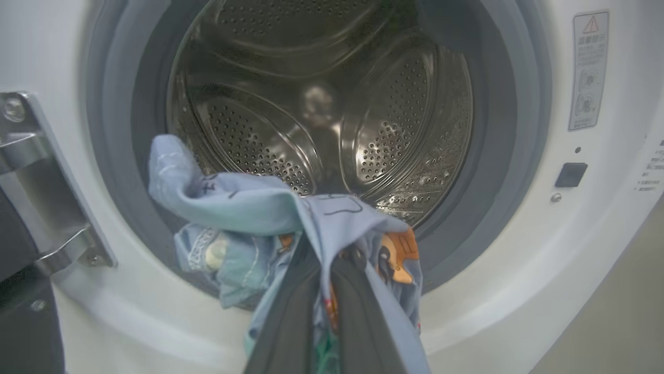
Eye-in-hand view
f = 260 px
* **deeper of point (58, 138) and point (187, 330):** Point (187, 330).
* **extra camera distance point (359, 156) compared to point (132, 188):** 15.1 inches.
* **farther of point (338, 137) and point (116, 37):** Point (338, 137).
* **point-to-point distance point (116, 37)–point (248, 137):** 15.2 inches.
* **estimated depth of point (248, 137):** 20.4 inches.
